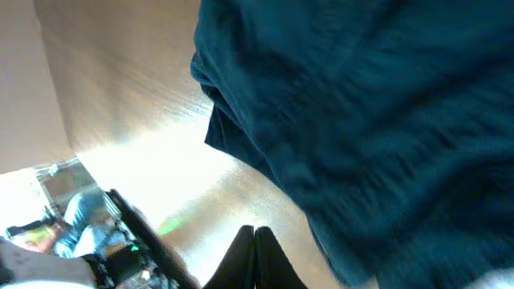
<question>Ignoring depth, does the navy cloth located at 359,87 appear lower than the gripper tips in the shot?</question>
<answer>No.</answer>
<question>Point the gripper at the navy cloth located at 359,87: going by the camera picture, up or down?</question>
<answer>Up.</answer>
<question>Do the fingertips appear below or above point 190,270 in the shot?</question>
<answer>Above.</answer>
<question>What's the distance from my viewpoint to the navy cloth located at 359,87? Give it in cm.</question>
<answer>~16.5 centimeters.</answer>
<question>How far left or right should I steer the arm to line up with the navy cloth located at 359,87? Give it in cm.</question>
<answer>Right by 6.6 centimeters.</answer>
